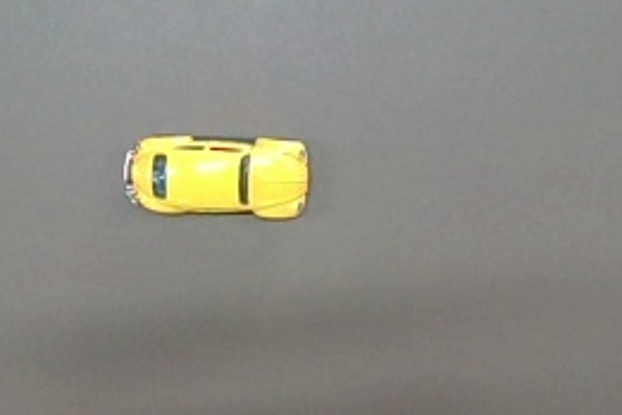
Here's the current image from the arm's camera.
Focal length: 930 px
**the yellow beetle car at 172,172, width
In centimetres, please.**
I'd put it at 5 centimetres.

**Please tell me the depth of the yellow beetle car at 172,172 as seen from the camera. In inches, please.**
The yellow beetle car at 172,172 sits about 21 inches away.

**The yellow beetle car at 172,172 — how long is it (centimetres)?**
It's 11 centimetres long.

